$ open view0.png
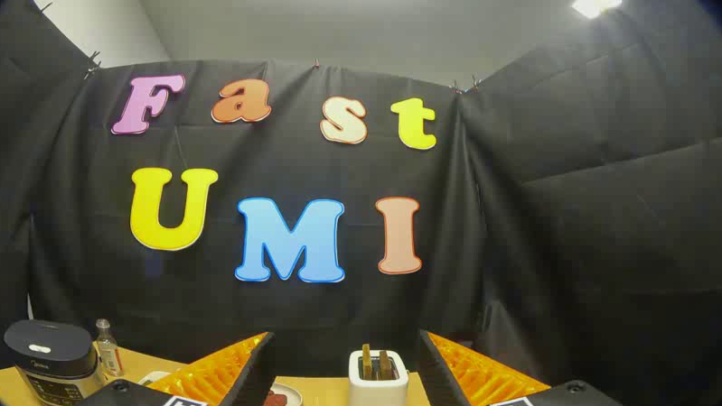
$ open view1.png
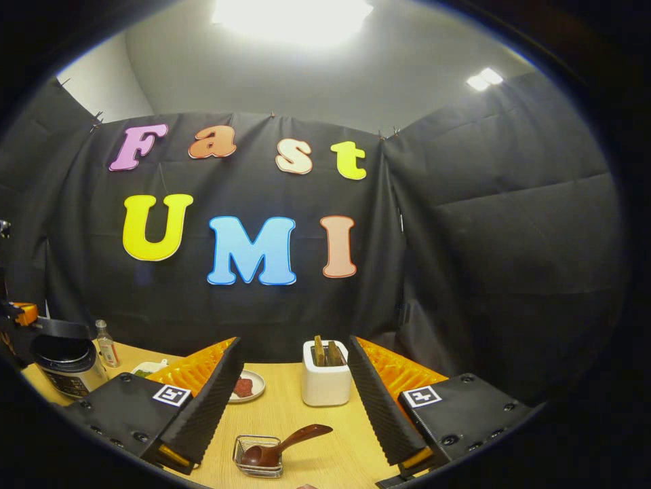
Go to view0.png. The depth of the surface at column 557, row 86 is 27 inches.
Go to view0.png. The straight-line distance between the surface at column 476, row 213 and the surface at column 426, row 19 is 74 inches.
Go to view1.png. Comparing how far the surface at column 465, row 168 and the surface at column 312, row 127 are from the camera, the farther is the surface at column 312, row 127.
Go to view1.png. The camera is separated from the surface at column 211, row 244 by 31 inches.
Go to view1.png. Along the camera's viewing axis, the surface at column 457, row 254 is 28 inches out.
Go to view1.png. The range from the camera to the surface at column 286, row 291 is 34 inches.
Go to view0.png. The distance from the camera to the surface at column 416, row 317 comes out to 38 inches.
